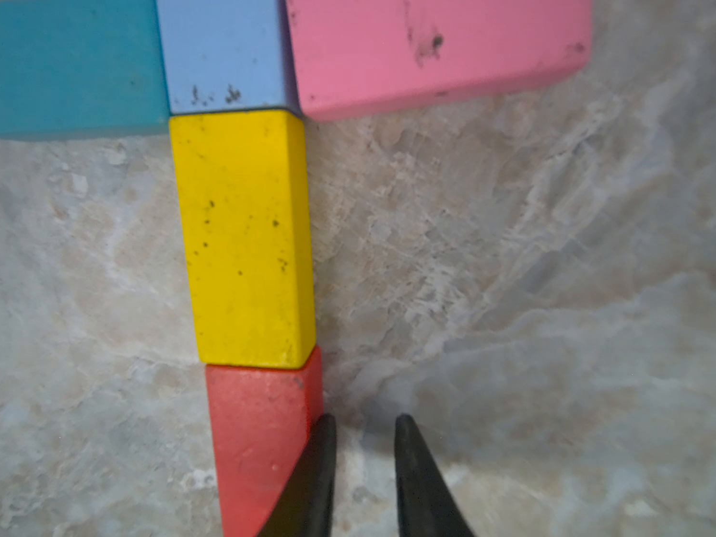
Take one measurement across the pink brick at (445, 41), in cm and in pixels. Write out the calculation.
Real size ≈ 6.1 cm
Endpoints: (292, 41), (591, 41)
Size in the image = 591 − 292 = 299 px
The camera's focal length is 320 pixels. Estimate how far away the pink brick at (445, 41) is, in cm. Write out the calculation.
Distance from the camera = focal length × real size / size in the image = 320 × 6.1 / 299 = 6.5 cm
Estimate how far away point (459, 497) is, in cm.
10.2
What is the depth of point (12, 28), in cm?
7.9
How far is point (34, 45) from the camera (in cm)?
7.9
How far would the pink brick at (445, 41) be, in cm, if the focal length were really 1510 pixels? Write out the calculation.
Distance from the camera = focal length × real size / size in the image = 1510 × 6.1 / 299 = 30.8 cm
